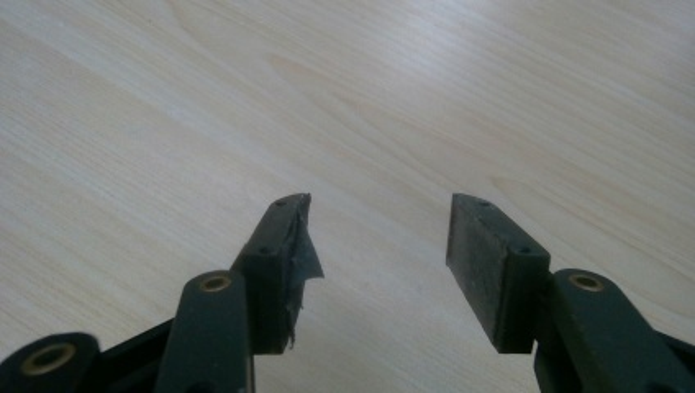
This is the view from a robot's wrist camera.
Question: What's the z-distance of the point at (581,203) from the camera? Measure in cm. Just the number.
Answer: 19.3

Question: Is the point at (346,46) in front of the point at (107,262), as seen from the camera?
Answer: no

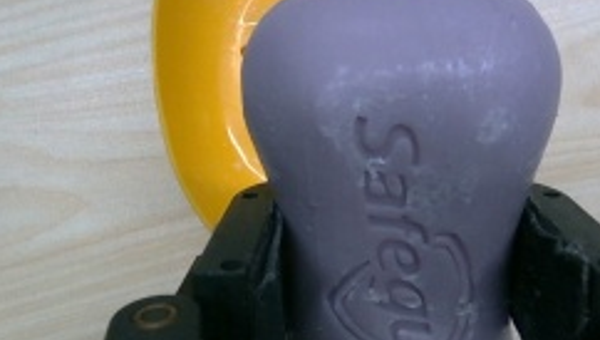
Question: What's the z-distance of the point at (504,274) from the camera? Measure in cm. Just the number.
Answer: 8.6

Question: Is the point at (216,326) in front of the point at (58,155), as seen from the camera?
Answer: yes

